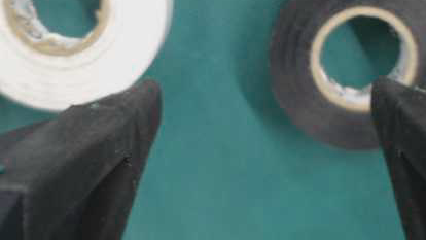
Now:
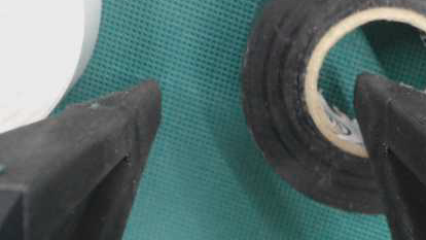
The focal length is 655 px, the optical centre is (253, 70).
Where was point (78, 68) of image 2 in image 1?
[159, 47]
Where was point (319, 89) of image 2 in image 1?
[321, 62]
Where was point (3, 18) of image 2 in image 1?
[113, 12]
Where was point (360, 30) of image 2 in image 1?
[347, 22]
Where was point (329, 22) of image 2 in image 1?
[327, 16]
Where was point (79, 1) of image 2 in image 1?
[163, 1]
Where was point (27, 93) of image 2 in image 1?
[125, 62]
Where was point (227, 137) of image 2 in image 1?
[257, 100]
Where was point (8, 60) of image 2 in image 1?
[114, 40]
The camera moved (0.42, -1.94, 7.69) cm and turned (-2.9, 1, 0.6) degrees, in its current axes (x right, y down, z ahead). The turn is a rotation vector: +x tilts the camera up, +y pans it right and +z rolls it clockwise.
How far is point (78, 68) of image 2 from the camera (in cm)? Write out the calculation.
Match in image 1: (159, 47)
Lens distortion: small
Without the rotation = (159, 47) rotated by (2.9, -1, -0.6) degrees = (147, 15)
Parallax in x = 147 - 78 = 69 px
Pixels from centre = 147 - 253 = -106 px
Depth = (focal length · move right - pixels from centre · move ahead) / parallax = (655 · 0.42 - (-106) · 7.69) / 69 = (275.1 - (-815.14)) / 69 = 1090.24 / 69 = 15.8 cm
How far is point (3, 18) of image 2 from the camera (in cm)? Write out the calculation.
Match in image 1: (113, 12)
Lens distortion: small
Without the rotation = (113, 12) rotated by (2.9, -1, -0.6) degrees = (99, -20)
Parallax in x = 99 - 3 = 96 px
Pixels from centre = 99 - 253 = -154 px
Depth = (focal length · move right - pixels from centre · move ahead) / parallax = (655 · 0.42 - (-154) · 7.69) / 96 = (275.1 - (-1184.26)) / 96 = 1459.36 / 96 = 15.2 cm
